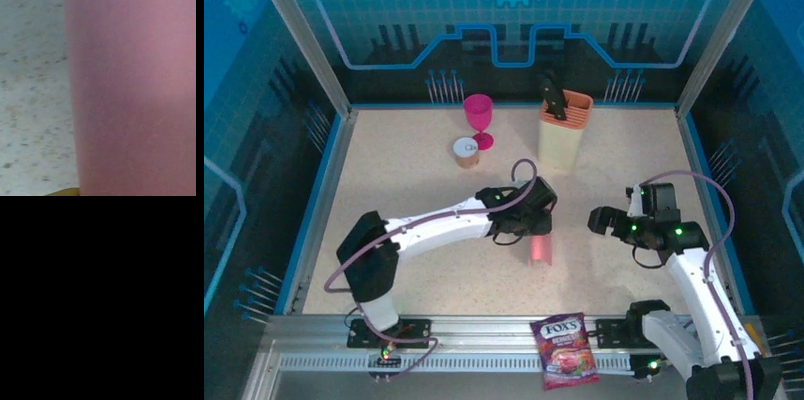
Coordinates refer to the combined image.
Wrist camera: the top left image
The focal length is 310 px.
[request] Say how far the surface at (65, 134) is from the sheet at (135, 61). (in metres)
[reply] The segment joining the surface at (65, 134) and the sheet at (135, 61) has a length of 0.13 m.
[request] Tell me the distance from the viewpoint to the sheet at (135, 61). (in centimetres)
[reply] The sheet at (135, 61) lies at roughly 8 cm from the camera.
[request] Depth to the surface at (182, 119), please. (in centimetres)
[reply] Relative to the camera, the surface at (182, 119) sits at a depth of 8 cm.
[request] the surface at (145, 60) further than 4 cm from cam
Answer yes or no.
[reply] Yes
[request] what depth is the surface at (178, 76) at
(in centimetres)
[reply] The distance from the camera to the surface at (178, 76) is 8 cm.
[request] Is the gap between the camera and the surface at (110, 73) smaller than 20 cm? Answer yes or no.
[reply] Yes
